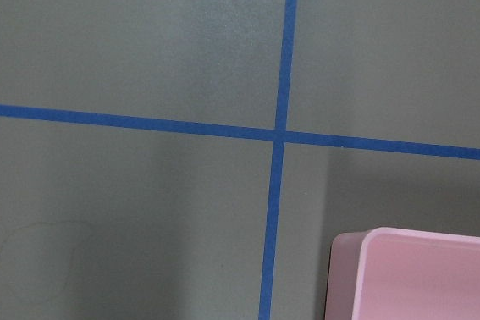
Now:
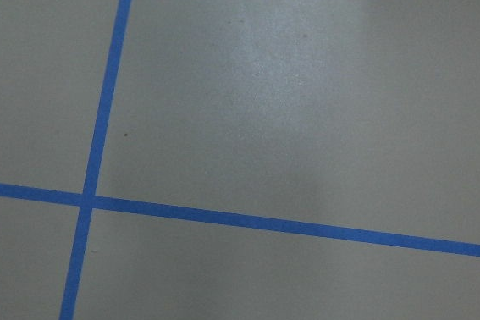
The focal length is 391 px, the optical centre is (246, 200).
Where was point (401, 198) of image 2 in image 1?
[116, 80]
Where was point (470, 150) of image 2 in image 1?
[186, 31]
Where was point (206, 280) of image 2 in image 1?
out of view
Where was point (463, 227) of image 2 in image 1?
[177, 106]
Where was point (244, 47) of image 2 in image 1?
out of view
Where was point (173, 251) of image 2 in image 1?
out of view
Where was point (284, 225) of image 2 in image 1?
[1, 110]
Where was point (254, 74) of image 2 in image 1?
out of view
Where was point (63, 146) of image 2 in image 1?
out of view
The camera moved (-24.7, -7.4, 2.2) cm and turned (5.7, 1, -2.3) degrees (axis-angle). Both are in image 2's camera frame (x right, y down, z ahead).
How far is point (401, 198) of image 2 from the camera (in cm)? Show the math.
Match in image 1: (116, 80)
Lens distortion: small
Without the rotation = (116, 80) rotated by (-5.7, -1, 2.3) degrees = (116, 116)
Disparity in x = 116 - 401 = -285 px
Pixels from centre = 116 - 246 = -130 px
Depth = (focal length · move right - pixels from centre · move ahead) / disparity = (391 · (-24.7) - (-130) · 2.2) / (-285) = (-9657.7 - (-286)) / (-285) = -9371.7 / (-285) = 32.9 cm
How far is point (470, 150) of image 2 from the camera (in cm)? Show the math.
Match in image 1: (186, 31)
Lens distortion: small
Without the rotation = (186, 31) rotated by (-5.7, -1, 2.3) degrees = (187, 73)
Disparity in x = 187 - 470 = -283 px
Pixels from centre = 187 - 246 = -59 px
Depth = (focal length · move right - pixels from centre · move ahead) / disparity = (391 · (-24.7) - (-59) · 2.2) / (-283) = (-9657.7 - (-129.8)) / (-283) = -9527.9 / (-283) = 33.7 cm
